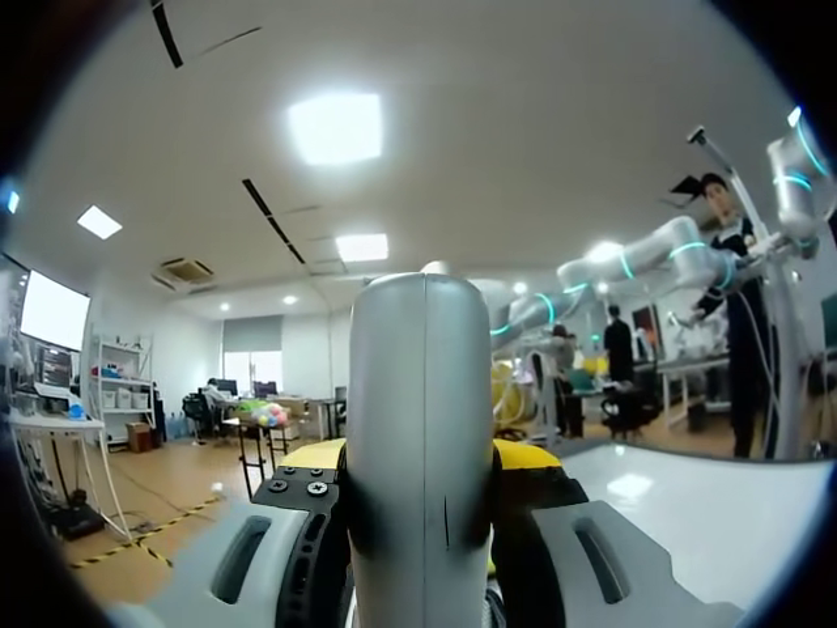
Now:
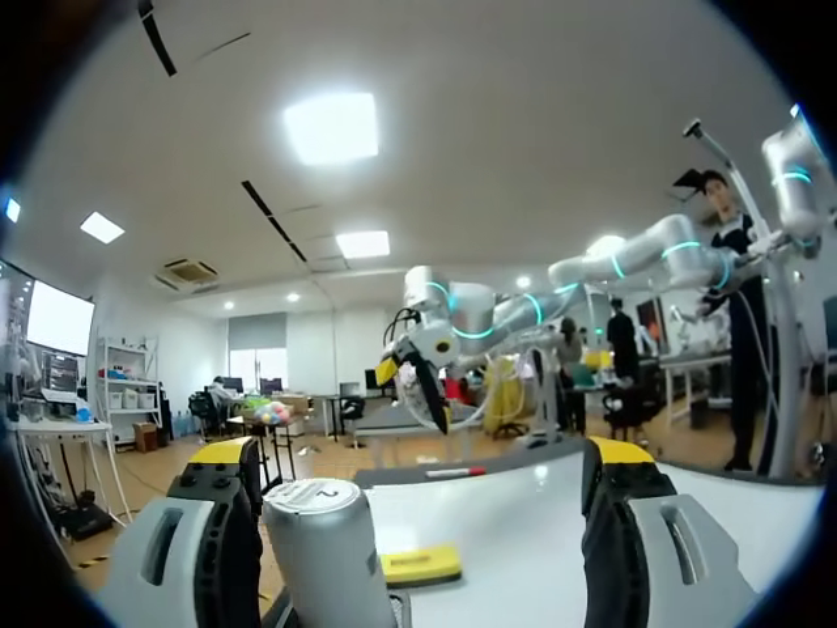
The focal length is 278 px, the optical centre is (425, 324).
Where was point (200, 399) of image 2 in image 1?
[194, 401]
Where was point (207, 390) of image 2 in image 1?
[201, 392]
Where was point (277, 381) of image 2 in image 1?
[272, 384]
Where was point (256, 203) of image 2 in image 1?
[256, 202]
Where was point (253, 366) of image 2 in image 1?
[247, 369]
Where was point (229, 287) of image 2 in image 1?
[226, 288]
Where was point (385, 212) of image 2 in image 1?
[384, 215]
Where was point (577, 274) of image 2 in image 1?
[585, 274]
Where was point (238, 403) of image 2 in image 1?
[233, 406]
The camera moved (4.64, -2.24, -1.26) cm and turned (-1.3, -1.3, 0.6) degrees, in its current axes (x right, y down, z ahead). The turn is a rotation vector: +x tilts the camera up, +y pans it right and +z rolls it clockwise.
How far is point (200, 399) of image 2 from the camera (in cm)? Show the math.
Match in image 1: (194, 401)
Lens distortion: too large to triangulate
Depth ≈ 336.3 cm
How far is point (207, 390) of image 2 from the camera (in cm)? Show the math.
Match in image 1: (201, 392)
Lens distortion: too large to triangulate
Depth ≈ 352.7 cm
